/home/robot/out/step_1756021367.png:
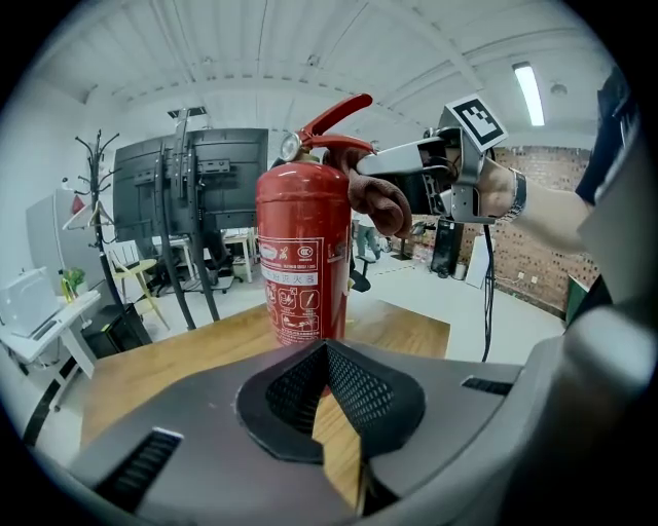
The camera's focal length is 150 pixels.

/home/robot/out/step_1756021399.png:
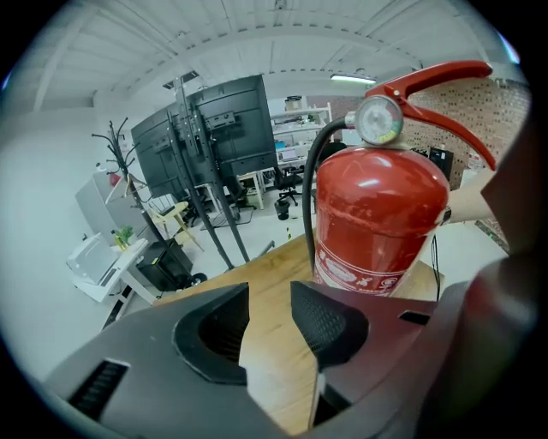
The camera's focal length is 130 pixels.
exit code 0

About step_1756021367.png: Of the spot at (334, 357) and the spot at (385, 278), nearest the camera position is the spot at (334, 357).
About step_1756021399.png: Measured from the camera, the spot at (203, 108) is 69.2 centimetres away.
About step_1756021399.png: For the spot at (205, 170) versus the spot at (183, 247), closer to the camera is the spot at (205, 170).
